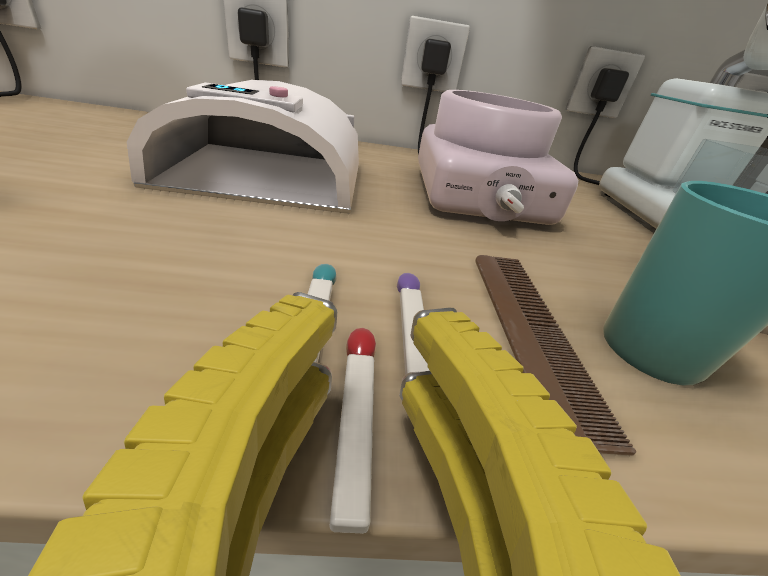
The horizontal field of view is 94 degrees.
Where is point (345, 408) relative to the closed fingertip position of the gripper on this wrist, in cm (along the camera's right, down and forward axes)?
(-1.2, 2.6, 1.3)

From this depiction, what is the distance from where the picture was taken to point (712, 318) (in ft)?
0.594

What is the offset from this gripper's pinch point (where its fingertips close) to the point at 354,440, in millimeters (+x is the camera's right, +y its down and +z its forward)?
(-7, 35, 2)

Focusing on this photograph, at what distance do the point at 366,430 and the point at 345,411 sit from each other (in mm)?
13

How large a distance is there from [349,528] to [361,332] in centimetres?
9.5

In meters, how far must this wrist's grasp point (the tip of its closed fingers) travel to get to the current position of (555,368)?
0.120

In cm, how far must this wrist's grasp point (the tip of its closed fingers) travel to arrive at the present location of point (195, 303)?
12.8

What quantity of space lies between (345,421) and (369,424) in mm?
10

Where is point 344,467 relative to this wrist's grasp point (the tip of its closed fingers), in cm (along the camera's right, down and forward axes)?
(-1.0, 4.1, -0.8)

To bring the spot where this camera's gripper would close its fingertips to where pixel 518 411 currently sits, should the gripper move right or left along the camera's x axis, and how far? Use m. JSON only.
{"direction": "right", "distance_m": 0.040}

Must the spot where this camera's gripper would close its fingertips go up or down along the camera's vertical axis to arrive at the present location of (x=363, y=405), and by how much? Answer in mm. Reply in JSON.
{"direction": "down", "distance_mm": 26}

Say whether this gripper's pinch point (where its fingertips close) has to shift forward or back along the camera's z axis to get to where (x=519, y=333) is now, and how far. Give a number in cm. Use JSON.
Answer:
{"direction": "forward", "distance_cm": 7.9}

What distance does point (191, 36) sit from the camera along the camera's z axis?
0.502 meters

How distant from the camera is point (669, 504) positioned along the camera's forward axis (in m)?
0.150

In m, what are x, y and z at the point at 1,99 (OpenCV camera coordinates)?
(-0.540, -0.266, 0.501)

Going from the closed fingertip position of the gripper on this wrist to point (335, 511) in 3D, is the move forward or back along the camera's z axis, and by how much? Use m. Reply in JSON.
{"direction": "back", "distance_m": 0.021}

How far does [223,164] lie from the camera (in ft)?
1.285

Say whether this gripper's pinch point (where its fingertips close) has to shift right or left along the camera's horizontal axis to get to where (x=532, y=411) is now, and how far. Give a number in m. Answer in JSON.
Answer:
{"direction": "right", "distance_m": 0.043}

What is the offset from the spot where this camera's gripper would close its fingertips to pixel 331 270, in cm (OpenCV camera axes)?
(-3.1, -4.0, 10.3)

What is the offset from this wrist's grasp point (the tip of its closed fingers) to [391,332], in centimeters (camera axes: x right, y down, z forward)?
(1.0, -0.1, 7.0)
